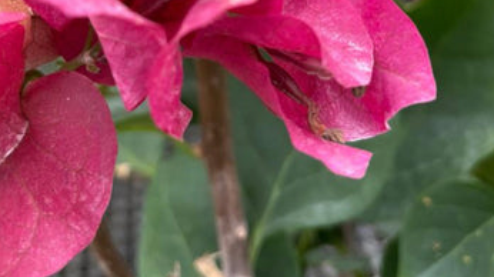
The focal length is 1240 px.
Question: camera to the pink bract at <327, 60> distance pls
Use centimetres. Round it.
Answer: 22

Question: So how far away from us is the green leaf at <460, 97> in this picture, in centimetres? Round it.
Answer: 35

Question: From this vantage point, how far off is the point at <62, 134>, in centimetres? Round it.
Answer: 24

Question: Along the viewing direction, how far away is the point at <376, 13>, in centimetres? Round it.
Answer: 24

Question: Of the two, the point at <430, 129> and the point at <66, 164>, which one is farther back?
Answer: point at <430, 129>

